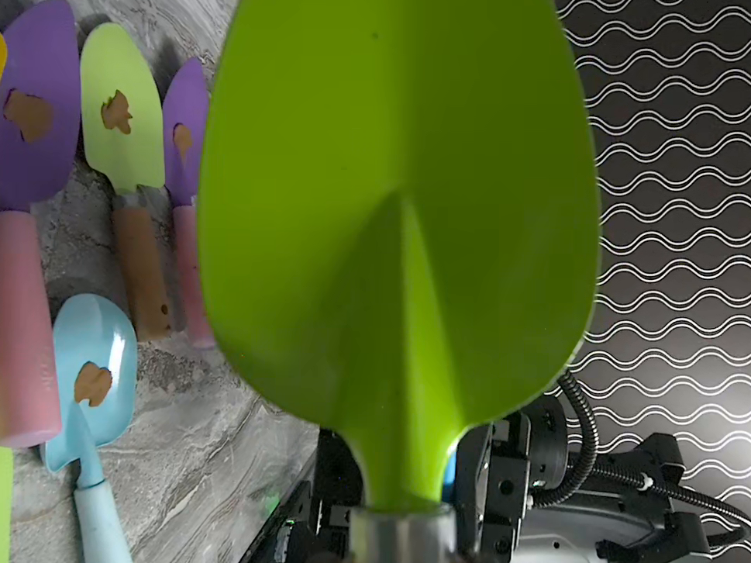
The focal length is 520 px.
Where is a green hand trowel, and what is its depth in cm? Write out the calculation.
Position in the image: (401, 222)
Endpoints: (210, 319), (588, 319)
Size in pixels = 588 - 210 = 378 px
Real size ≈ 6.7 cm
Distance = focal length * real size / size in pixels = 520 * 6.7 / 378 = 9.2 cm
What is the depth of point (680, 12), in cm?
72.9
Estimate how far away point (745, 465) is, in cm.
77.0
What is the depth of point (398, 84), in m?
0.08
